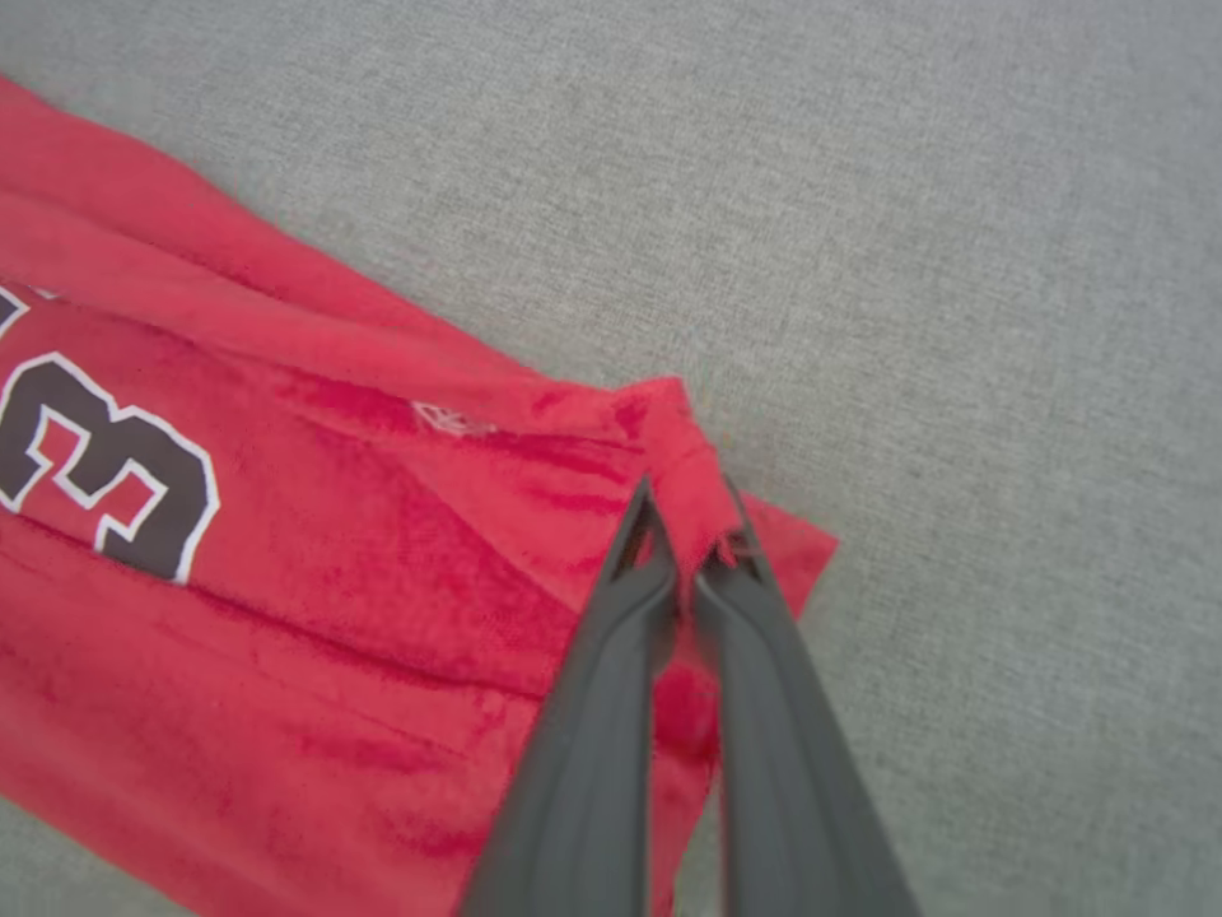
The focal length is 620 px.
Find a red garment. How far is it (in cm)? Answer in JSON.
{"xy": [243, 698], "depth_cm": 14.9}
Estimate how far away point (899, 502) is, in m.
0.162
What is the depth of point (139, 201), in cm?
18.2
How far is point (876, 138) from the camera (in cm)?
19.3
